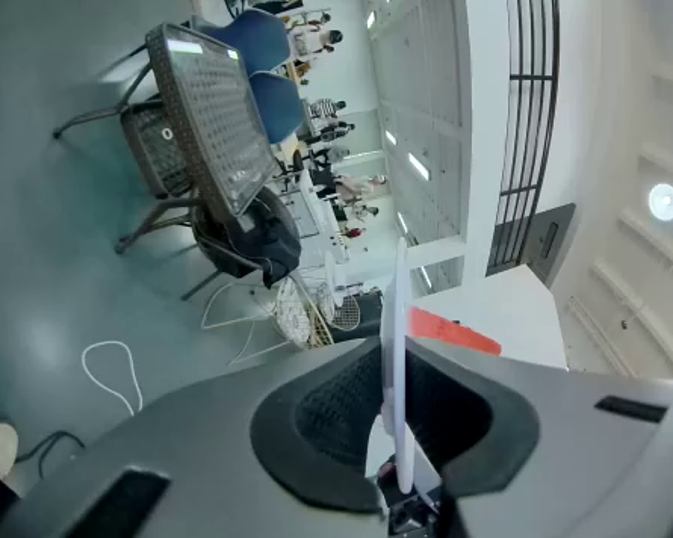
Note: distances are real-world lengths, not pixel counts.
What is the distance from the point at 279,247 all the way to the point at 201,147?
587mm

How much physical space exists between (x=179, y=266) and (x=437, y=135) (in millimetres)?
3778

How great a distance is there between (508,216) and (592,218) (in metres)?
2.01

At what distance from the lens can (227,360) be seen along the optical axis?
140.8cm

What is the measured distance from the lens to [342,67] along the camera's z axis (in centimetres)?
486.8

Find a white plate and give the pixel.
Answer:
(395, 304)

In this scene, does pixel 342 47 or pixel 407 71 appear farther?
pixel 342 47

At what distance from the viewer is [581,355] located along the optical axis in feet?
13.39

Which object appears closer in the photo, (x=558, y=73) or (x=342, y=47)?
(x=558, y=73)

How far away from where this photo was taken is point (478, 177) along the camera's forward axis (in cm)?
210.3

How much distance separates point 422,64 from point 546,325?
178.34 inches

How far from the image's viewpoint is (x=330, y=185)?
3829 mm

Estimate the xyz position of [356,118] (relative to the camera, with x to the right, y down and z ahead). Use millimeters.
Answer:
(451, -4510, 5942)

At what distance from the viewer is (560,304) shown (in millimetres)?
4445

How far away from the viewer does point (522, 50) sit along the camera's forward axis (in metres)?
1.16

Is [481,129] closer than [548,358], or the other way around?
[481,129]

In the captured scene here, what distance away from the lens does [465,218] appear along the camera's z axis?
261.4 cm

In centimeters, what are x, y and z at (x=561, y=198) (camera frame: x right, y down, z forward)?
(369.2, -102.6, 252.7)
